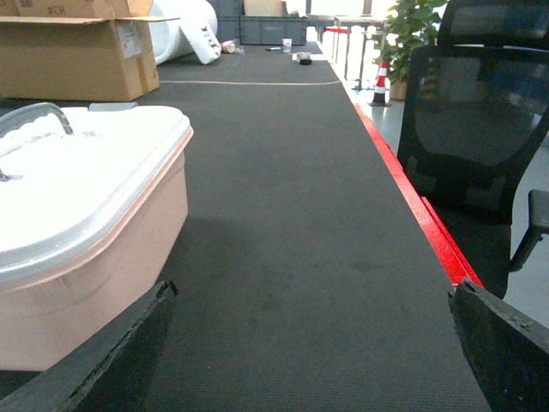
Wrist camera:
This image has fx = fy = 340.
Input: depth from camera for the red strip at (413,207)
Output: approx. 0.569 meters
Input: Distance of the box at (93,257) from the lens?
Output: approx. 0.235 meters
Input: How far away from the viewer does the point at (443,186) sit?
Output: approx. 1.288 meters
Input: Estimate how far from the lens the point at (495,169) is.
Output: approx. 1.160 meters
Input: distance from camera to the point at (274,190)?
Output: approx. 0.620 meters
Input: Could you tell me how far apart the box at (93,257) and the point at (250,323) really are?
Output: approx. 0.181 meters
Input: At what distance from the camera does the point at (439,95) appear?
Output: approx. 1.214 meters
Input: Need depth of the point at (348,187) from the camera.
Output: approx. 0.630 meters
